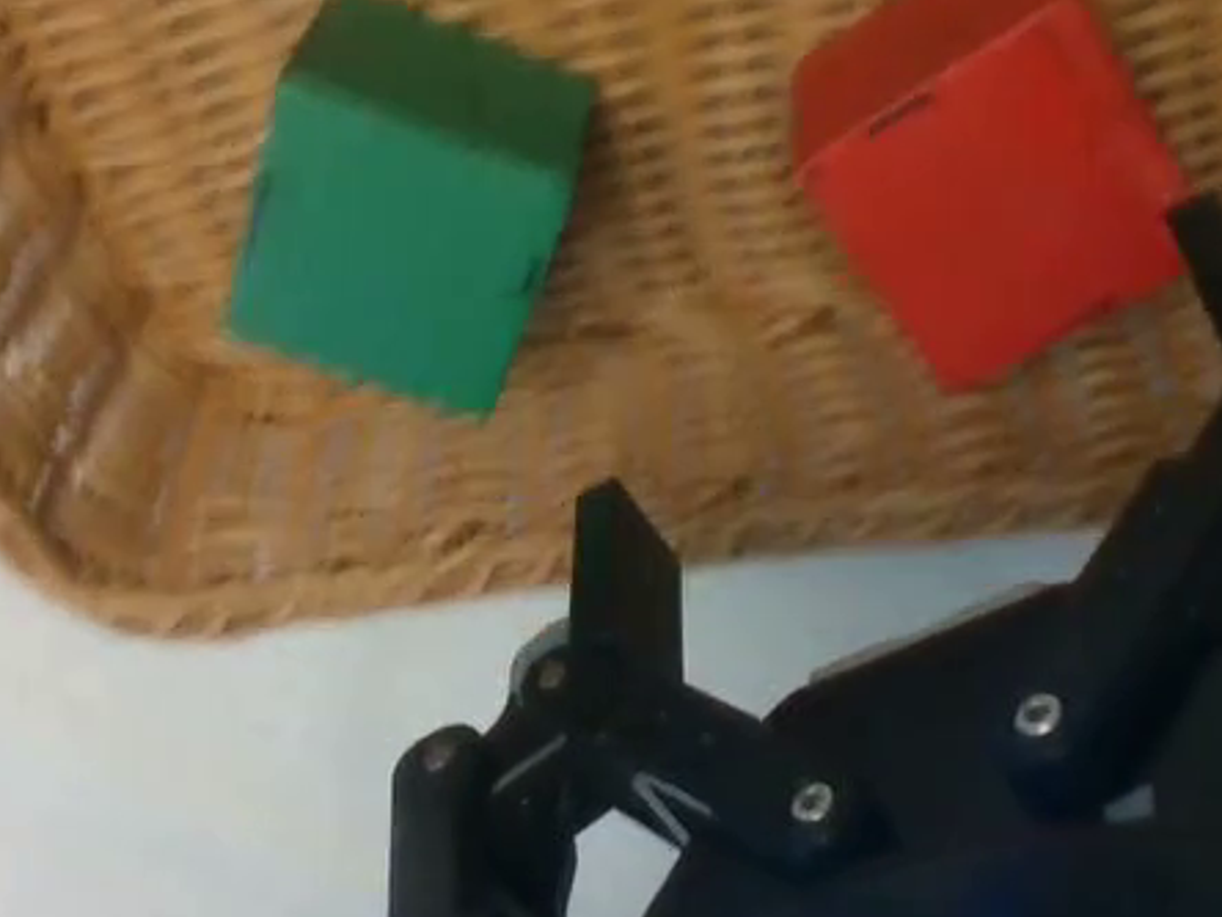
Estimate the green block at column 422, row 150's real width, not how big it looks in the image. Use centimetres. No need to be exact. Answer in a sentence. The width of the green block at column 422, row 150 is 5 centimetres.
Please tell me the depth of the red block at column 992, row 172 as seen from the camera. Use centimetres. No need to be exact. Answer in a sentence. From where the picture was taken, the red block at column 992, row 172 is about 26 centimetres away.
